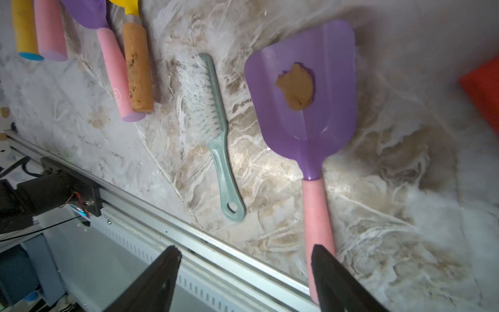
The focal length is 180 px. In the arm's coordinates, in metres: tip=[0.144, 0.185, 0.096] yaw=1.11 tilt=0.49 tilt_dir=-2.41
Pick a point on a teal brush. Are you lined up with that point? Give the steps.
Teal brush: pixel (200, 91)
Spot straight below the gripper: (286, 186)
Offset right in the picture ≈ -0.082 m
Offset up in the picture ≈ 0.081 m
Picture right, in the arm's axes = (cos(yaw), sin(yaw)) = (cos(1.11), sin(1.11)) = (0.445, 0.896)
Picture up, in the arm's axes = (-sin(yaw), cos(yaw)) = (-0.896, 0.445)
Move = offset right × picture right + offset up × picture up = -0.082 × (0.445, 0.896) + 0.081 × (-0.896, 0.445) = (-0.109, -0.037) m
Goal = tip + move = (0.144, 0.185) + (-0.109, -0.037) = (0.035, 0.148) m
Distance to move = √((-0.109)² + (-0.037)²) = 0.115 m
Lined up (within 0.02 m)? 0.115 ≥ 0.02, so no
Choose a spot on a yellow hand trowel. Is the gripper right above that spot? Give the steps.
Yellow hand trowel: pixel (134, 30)
Spot straight below the gripper: (286, 186)
Offset right in the picture ≈ -0.156 m
Offset up in the picture ≈ 0.136 m
Picture right, in the arm's axes = (cos(yaw), sin(yaw)) = (cos(1.11), sin(1.11)) = (0.445, 0.896)
Picture up, in the arm's axes = (-sin(yaw), cos(yaw)) = (-0.896, 0.445)
Move = offset right × picture right + offset up × picture up = -0.156 × (0.445, 0.896) + 0.136 × (-0.896, 0.445) = (-0.191, -0.079) m
Goal = tip + move = (0.144, 0.185) + (-0.191, -0.079) = (-0.047, 0.106) m
Distance to move = √((-0.191)² + (-0.079)²) = 0.207 m
Lined up (within 0.02 m)? 0.207 ≥ 0.02, so no
